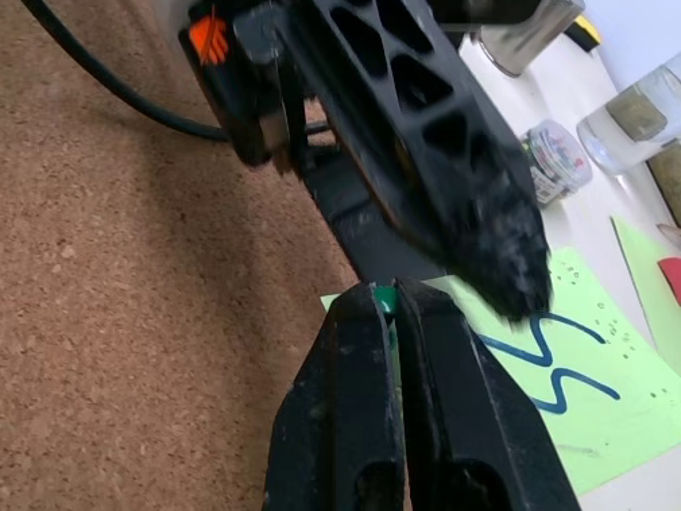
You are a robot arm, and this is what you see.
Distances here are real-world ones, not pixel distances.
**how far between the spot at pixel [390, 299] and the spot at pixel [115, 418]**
Roughly 99 millimetres

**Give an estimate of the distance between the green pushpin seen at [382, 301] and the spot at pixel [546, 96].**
Roughly 520 millimetres

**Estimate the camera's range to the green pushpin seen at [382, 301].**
Roughly 88 millimetres

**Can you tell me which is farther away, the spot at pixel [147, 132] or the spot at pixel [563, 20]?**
The spot at pixel [563, 20]

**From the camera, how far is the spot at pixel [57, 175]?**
Roughly 169 millimetres

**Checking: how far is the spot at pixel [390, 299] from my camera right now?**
Roughly 88 millimetres

